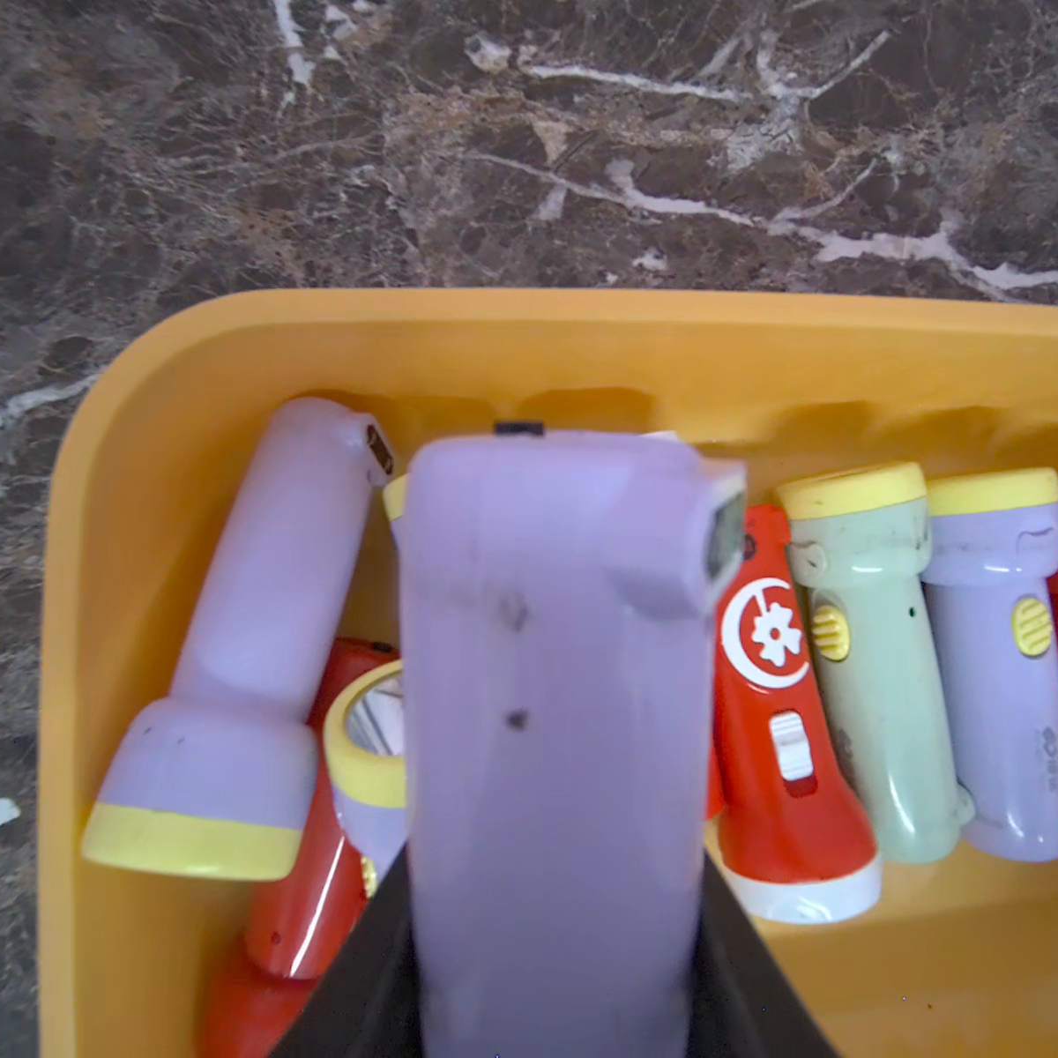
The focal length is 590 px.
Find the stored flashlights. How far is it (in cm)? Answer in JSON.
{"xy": [870, 660], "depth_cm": 18.7}
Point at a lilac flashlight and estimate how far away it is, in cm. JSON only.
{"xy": [550, 687], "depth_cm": 6.2}
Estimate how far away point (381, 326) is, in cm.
14.4
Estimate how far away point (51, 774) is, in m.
0.133
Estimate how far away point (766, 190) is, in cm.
22.7
